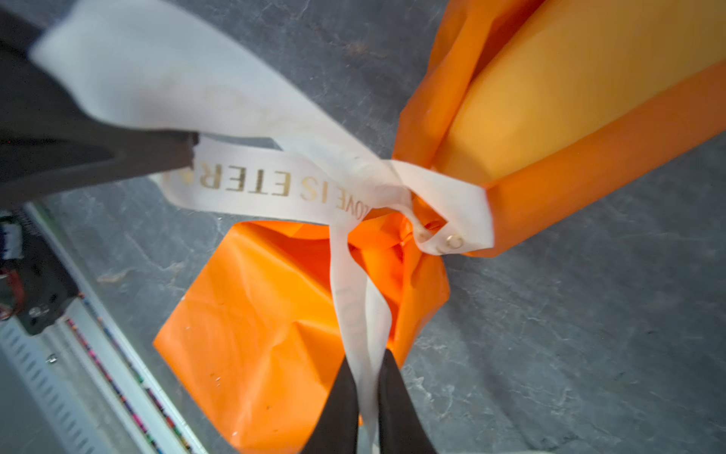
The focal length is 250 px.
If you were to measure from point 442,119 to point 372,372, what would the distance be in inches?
5.03

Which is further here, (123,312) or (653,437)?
(123,312)

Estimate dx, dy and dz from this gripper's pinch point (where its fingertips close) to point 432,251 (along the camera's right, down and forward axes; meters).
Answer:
(0.040, -0.032, 0.059)

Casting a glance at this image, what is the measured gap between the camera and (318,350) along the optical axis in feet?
0.501

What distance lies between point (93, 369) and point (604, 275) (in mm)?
489

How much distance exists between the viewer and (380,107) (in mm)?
221

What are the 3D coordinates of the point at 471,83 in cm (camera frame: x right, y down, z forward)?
(6.1, -7.4, 14.8)

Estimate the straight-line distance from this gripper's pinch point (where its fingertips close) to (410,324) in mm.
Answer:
55

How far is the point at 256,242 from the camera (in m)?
0.146

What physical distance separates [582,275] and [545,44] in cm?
16.2

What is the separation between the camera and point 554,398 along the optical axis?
20.0 centimetres

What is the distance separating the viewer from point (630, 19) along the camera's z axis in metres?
0.096

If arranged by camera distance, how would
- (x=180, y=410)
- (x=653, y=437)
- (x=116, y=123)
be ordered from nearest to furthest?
1. (x=116, y=123)
2. (x=653, y=437)
3. (x=180, y=410)

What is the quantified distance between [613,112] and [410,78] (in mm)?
158

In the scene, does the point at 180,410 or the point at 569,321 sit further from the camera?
the point at 180,410

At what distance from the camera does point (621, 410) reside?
19.3cm

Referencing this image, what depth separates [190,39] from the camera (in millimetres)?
50

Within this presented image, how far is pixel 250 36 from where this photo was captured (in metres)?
0.240

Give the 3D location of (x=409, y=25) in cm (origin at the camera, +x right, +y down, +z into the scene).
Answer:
(3.6, -15.5, 21.8)

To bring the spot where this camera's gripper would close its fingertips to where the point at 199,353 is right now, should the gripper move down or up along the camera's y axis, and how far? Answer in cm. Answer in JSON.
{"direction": "down", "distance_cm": 2.4}

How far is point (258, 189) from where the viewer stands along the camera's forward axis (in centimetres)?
9.4

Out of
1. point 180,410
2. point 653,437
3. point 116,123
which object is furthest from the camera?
point 180,410

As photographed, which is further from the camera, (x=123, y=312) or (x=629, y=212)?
(x=123, y=312)

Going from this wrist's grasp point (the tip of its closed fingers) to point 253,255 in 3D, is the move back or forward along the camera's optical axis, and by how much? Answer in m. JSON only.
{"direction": "forward", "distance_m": 0.052}

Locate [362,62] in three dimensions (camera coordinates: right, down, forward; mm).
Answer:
(-4, -128, 224)

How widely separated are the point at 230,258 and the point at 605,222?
0.266 metres

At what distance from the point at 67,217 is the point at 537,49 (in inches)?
17.29
